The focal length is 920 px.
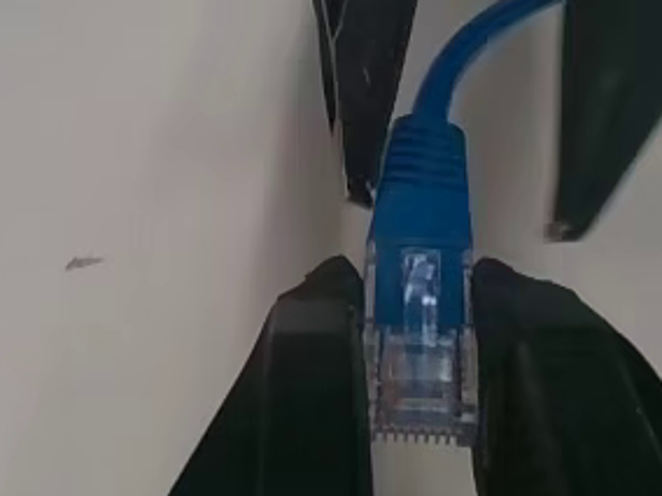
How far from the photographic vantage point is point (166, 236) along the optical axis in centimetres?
18.0

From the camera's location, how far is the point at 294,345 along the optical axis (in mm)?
81

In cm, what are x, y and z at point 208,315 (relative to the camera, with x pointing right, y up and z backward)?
(-2.2, -1.2, -16.8)

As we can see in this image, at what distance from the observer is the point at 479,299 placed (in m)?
0.09

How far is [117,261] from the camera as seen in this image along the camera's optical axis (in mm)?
177

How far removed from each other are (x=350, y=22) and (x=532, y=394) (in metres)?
0.05

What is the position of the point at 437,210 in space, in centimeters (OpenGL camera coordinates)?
(1.1, 0.4, -9.9)

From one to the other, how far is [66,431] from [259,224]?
0.174 ft

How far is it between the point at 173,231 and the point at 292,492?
119 millimetres

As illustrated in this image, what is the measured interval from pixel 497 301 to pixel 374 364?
1.4 centimetres

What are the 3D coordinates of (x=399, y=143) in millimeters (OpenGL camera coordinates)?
(8, 12, -105)

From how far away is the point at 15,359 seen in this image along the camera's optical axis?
164 millimetres

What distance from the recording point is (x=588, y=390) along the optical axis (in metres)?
0.07

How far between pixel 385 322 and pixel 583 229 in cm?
2.8

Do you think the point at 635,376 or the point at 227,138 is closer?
the point at 635,376

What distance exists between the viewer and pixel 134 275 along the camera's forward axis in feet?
0.57

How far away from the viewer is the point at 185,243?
179 mm

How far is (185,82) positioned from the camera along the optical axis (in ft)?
0.68
